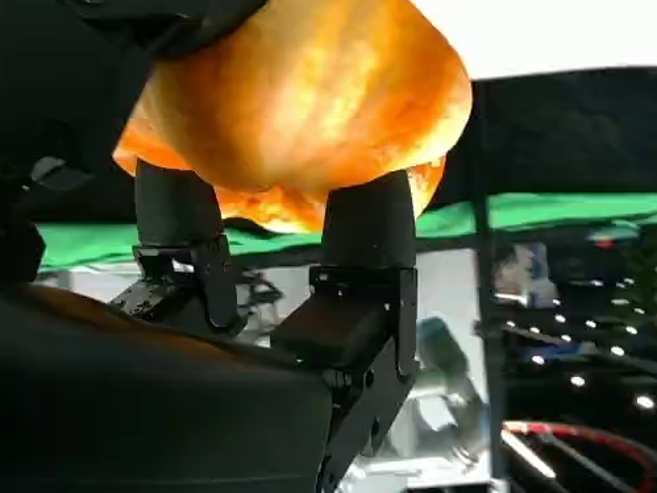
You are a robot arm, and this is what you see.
What's the camera's distance to the point at (587, 323)? Measure in mm. It's 4632 mm away.
What's the camera's distance to the point at (577, 266)? Measure in mm. It's 2843 mm away.
What's the camera's distance to the point at (553, 491)? Measure in mm. It's 3611 mm away.
What's the camera's distance to the point at (487, 124)? Measure in mm. It's 723 mm away.
What's the camera's distance to the point at (569, 106)? Measure in mm. It's 723 mm away.
What's the camera's distance to the point at (490, 322)? Measure in mm. It's 757 mm away.
At what distance from the camera does the point at (453, 19) appear? Measure in mm. Roughly 305 mm.
